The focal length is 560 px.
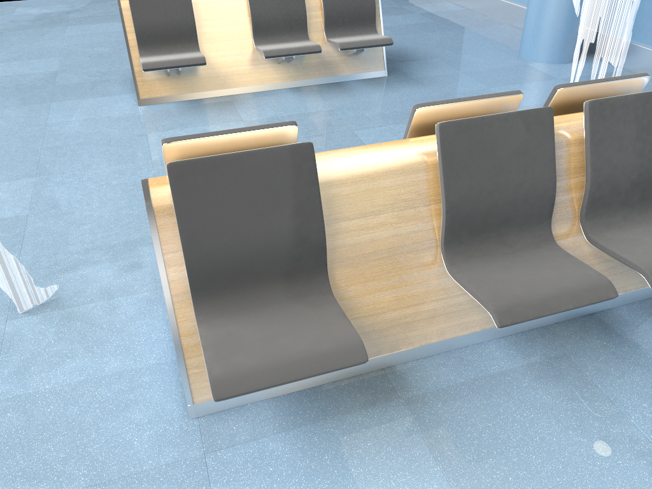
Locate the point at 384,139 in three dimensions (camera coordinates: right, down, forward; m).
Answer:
(0.43, -0.77, 4.13)

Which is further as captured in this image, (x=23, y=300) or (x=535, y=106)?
(x=535, y=106)

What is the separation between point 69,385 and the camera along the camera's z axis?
221cm

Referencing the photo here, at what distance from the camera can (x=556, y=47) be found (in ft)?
18.1

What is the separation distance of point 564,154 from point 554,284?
595mm

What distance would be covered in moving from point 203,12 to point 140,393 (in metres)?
3.63

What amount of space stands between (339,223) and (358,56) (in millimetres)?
3570

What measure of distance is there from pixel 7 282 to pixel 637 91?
2916mm

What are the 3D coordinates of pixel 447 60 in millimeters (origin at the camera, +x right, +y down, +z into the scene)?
(1235, -1877, 5749)

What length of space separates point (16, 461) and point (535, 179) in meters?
2.14

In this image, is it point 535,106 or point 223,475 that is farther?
point 535,106

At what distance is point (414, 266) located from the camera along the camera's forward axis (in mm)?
2202

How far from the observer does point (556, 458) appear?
75.1 inches

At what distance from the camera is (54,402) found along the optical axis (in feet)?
7.01

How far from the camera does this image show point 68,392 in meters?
2.18

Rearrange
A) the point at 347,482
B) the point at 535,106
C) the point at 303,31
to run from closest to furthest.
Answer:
the point at 347,482, the point at 535,106, the point at 303,31

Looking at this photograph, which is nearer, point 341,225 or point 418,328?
point 341,225

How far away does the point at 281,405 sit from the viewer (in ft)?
6.92

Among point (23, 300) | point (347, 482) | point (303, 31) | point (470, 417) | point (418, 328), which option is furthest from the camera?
point (303, 31)

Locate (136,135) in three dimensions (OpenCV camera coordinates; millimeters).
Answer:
(-1425, -821, 4248)

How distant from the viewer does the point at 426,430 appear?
201cm

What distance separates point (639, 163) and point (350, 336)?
4.78 ft

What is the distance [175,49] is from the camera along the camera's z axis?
471cm
